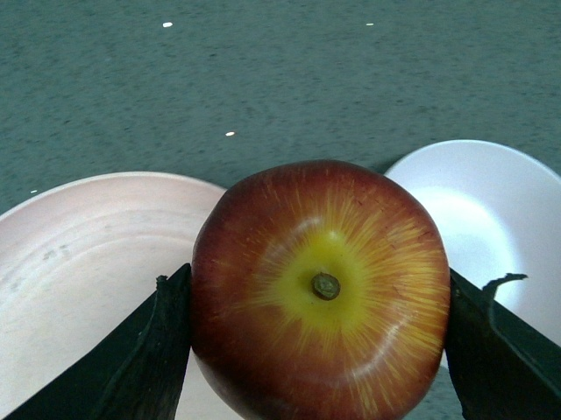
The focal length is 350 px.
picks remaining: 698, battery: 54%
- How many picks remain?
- There are 698 picks remaining.
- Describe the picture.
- A gripper holds a red and yellow apple above a pale pink plate and a round white dish on a speckled surface.
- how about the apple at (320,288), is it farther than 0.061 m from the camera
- Yes
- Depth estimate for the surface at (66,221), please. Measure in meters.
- Roughly 0.195 m from the viewpoint.
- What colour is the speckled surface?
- Dark grey-green
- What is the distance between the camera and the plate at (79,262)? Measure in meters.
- 0.199 m or so.
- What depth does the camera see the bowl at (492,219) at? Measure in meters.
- 0.217 m from the camera.
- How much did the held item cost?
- I can't tell its price from the photo.
